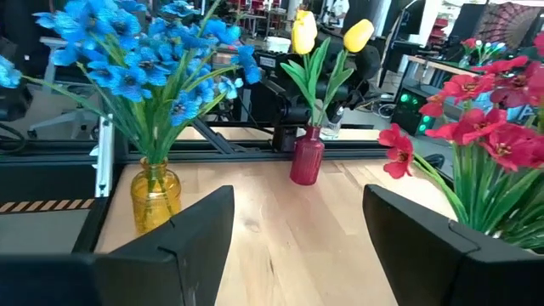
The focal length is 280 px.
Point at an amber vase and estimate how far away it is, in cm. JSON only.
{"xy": [156, 197], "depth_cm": 36.9}
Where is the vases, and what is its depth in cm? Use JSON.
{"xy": [306, 160], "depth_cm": 56.2}
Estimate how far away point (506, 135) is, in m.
0.21
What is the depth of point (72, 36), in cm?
24.4
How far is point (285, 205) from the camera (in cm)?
51.8
